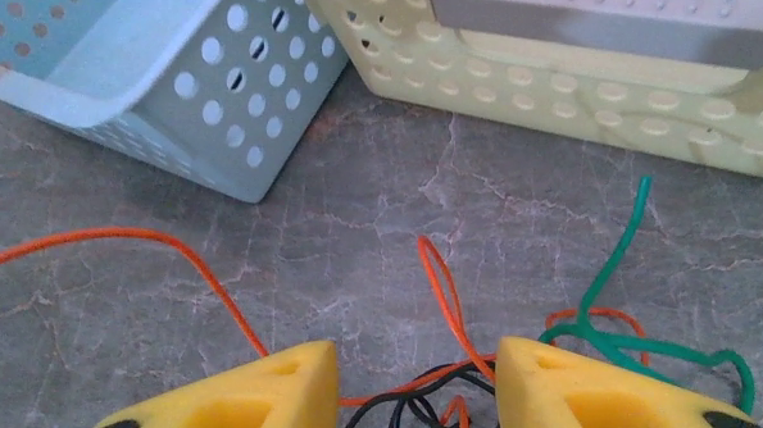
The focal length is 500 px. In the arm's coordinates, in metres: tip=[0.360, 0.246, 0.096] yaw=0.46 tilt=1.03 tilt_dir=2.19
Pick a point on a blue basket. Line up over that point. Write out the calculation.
Blue basket: at (127, 42)
Spot straight below the gripper: (480, 409)
Gap right in the image ≈ -0.193 m
Gap up in the image ≈ 0.204 m
Image right, in the arm's axes = (cos(yaw), sin(yaw)) = (cos(0.46), sin(0.46)) = (0.896, 0.444)
Image up, in the arm's axes = (-sin(yaw), cos(yaw)) = (-0.444, 0.896)
Move = gap right * image right + gap up * image up = -0.193 * (0.896, 0.444) + 0.204 * (-0.444, 0.896) = (-0.264, 0.097) m
New position = tip + move = (0.360, 0.246) + (-0.264, 0.097) = (0.096, 0.343) m
Distance to move = sqrt((-0.264)^2 + 0.097^2) = 0.281 m
Lined up before the move (within 0.02 m)? 0.281 >= 0.02, so no
